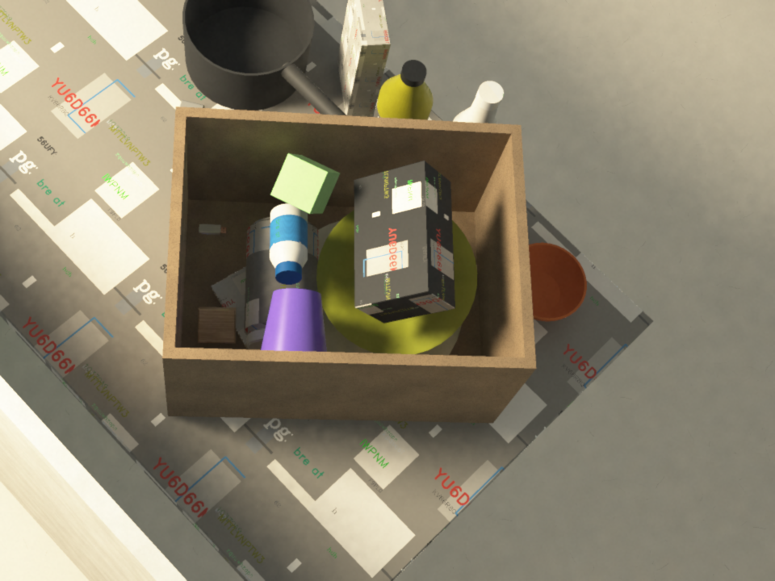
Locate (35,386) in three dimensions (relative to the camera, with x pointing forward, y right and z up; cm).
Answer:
(237.5, -66.5, -18.3)

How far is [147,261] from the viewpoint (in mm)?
1581

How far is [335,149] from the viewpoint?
1.496 m

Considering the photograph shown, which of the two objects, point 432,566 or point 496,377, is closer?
point 496,377

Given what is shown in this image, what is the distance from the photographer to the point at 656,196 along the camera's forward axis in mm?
2712

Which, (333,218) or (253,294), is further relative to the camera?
(333,218)

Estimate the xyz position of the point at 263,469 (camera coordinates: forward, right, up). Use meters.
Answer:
(1.504, -0.148, -0.214)

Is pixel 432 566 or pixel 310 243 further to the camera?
pixel 432 566

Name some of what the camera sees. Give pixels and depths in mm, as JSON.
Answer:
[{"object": "bowl", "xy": [555, 282], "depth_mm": 1643}, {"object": "bottle", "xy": [288, 243], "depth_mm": 1413}]

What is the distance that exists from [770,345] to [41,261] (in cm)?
162.7

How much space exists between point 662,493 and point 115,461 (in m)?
1.058

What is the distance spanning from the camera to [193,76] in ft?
5.467

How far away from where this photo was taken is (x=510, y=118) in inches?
107.68

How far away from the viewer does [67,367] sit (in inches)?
59.72

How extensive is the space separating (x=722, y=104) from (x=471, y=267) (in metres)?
1.528

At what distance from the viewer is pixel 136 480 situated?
7.664 feet

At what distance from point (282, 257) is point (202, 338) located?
17.5 cm

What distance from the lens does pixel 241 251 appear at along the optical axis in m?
1.600
